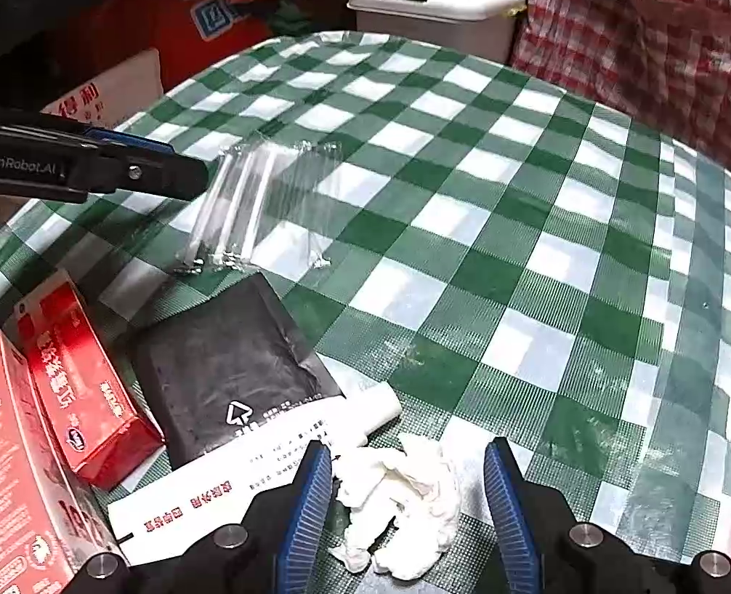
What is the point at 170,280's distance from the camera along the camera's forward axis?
0.674 ft

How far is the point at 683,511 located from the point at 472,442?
0.087m

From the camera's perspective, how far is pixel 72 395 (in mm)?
139

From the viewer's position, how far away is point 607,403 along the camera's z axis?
15.2 cm

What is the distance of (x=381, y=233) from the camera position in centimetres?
21.8

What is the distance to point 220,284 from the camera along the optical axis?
0.661 feet

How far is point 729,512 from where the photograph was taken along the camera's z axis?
0.114 m

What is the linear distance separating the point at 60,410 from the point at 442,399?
14.6 centimetres

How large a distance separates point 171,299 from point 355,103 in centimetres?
19.9

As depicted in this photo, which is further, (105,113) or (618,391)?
(105,113)

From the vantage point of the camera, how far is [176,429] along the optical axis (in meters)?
0.154

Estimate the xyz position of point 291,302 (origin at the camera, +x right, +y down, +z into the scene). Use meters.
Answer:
(-0.032, 0.002, 0.193)

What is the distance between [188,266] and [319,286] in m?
0.070

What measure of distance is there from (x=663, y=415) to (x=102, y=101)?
0.538m

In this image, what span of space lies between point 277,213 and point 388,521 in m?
0.164

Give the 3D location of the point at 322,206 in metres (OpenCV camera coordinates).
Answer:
(-0.023, -0.048, 0.233)

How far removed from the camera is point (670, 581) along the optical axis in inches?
2.27

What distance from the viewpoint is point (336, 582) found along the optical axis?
12.0 cm

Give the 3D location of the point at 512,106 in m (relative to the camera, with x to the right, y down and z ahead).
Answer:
(0.109, -0.149, 0.309)

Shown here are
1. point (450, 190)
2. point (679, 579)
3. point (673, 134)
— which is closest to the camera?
point (679, 579)

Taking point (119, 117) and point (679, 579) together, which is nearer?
point (679, 579)

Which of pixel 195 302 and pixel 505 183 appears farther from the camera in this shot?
pixel 505 183

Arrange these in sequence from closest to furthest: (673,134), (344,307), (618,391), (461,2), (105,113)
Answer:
(618,391) → (344,307) → (105,113) → (461,2) → (673,134)
